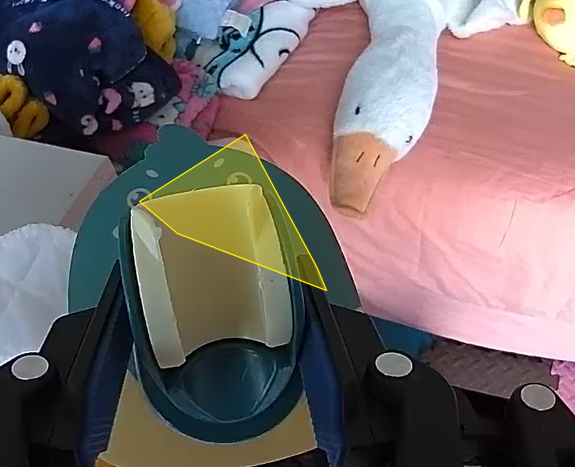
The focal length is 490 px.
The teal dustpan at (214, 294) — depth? 3.6 inches
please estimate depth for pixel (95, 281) 5.0 inches
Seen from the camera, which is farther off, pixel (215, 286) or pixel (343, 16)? Pixel (343, 16)
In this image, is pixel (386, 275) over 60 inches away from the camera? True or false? False
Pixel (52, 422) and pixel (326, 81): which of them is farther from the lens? Pixel (326, 81)
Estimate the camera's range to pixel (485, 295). 30.8 inches
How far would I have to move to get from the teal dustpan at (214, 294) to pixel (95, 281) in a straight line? 2.0 inches
